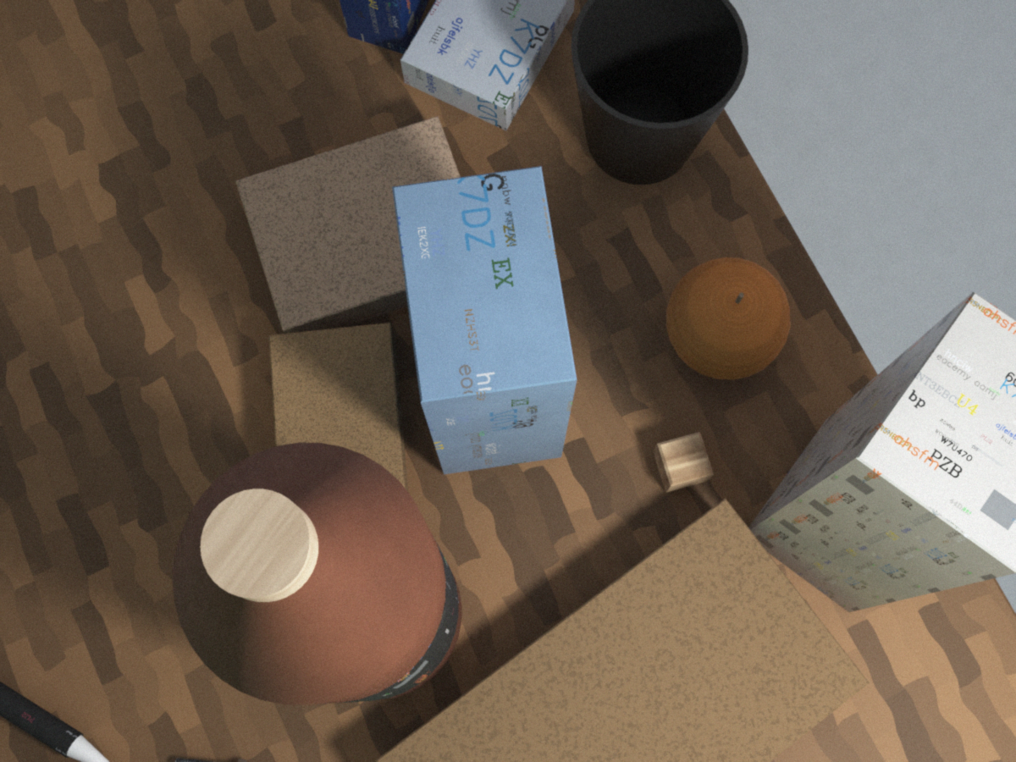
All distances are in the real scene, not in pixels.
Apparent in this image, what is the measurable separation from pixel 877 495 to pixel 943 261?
100.8cm

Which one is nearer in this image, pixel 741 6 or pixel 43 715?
pixel 43 715

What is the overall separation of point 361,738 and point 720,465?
236 millimetres

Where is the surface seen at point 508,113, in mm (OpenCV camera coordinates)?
(0, -151, 688)

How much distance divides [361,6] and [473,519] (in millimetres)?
290

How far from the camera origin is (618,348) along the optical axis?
67.1 cm

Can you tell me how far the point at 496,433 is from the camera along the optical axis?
572 mm

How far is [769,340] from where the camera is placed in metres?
0.62

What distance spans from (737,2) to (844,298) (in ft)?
1.26

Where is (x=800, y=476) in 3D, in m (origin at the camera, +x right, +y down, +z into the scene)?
(0.138, 0.045, 0.575)

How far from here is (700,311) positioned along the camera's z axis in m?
0.62

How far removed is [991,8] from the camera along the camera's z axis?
145.6 cm

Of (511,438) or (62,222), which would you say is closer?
(511,438)

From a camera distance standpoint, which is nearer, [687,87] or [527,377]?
[527,377]

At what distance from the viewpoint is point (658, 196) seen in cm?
69.3

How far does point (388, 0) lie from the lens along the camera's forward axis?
2.171 feet

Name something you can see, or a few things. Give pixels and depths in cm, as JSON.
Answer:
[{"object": "cup", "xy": [654, 80], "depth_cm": 69.7}]

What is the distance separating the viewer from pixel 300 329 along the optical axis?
654 mm
